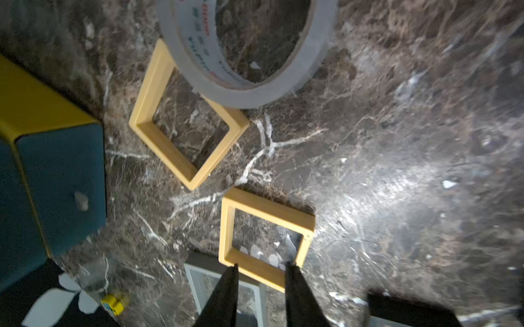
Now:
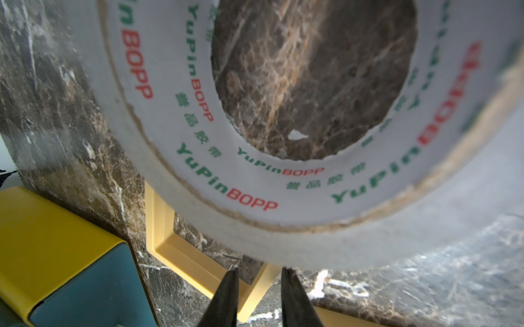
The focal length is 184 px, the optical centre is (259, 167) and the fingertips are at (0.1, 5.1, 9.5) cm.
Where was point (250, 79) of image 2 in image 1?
[237, 19]
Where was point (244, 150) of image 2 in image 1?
[222, 63]
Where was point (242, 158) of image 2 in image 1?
[221, 66]
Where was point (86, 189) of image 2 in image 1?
[70, 66]
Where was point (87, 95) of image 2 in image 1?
out of view
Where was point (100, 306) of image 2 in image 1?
[68, 166]
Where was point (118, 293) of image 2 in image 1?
[84, 164]
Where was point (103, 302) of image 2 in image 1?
[71, 164]
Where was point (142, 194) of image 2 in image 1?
[131, 83]
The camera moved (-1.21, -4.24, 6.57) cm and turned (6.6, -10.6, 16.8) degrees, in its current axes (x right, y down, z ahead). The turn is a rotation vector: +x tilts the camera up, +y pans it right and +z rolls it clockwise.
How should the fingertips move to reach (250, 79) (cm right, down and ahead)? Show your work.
In image 1: (237, 19)
Lens distortion: small, but non-square pixels can throw off triangulation
Depth ≈ 7.8 cm
Right of the camera ≈ -0.4 cm
Down from the camera ≈ -3.5 cm
From the fingertips = (right, down, depth) - fingertips = (-0.4, -3.5, 7.8) - (0.1, 5.1, 9.5) = (-0.5, -8.6, -1.7) cm
Between the fingers? no
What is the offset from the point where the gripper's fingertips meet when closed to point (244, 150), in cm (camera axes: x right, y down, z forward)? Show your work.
In image 1: (222, 63)
Lens distortion: small, but non-square pixels can throw off triangulation
Depth ≈ 8.3 cm
Right of the camera = (x - centre x) * depth / focal length = (244 - 259) * 8.3 / 184 = -0.7 cm
Down from the camera = (y - centre y) * depth / focal length = (150 - 167) * 8.3 / 184 = -0.8 cm
From the fingertips = (right, down, depth) - fingertips = (-0.7, -0.8, 8.3) - (0.1, 5.1, 9.5) = (-0.8, -5.9, -1.2) cm
Between the fingers? no
